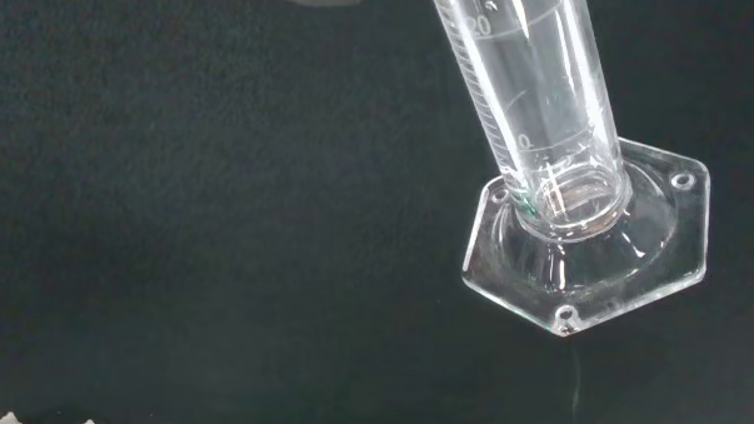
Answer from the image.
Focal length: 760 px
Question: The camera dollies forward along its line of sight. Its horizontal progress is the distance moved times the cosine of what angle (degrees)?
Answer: 55

